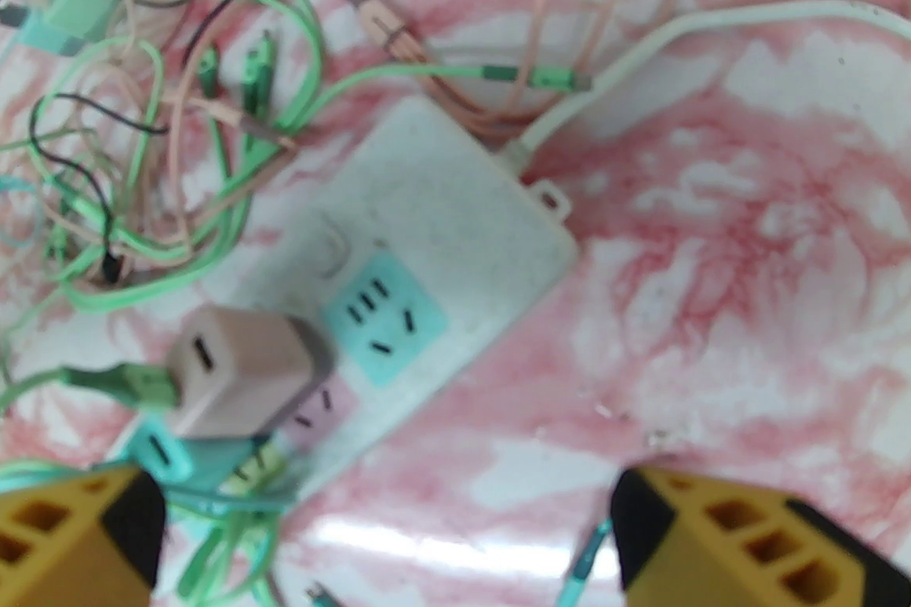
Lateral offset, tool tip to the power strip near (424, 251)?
0.9 cm to the right
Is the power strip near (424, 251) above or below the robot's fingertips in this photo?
above
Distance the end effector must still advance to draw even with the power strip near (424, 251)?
approx. 9.0 cm
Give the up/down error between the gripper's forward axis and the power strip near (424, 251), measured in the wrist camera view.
1.1 cm up
